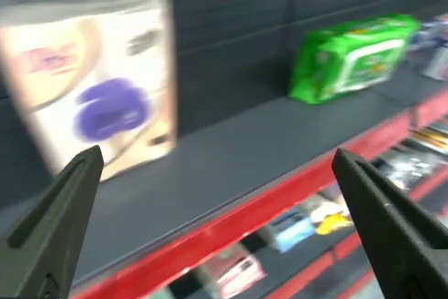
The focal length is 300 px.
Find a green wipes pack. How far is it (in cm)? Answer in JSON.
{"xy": [351, 54], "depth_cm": 44.1}
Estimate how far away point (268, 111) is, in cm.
48.9
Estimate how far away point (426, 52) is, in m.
0.613
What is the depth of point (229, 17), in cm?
57.2
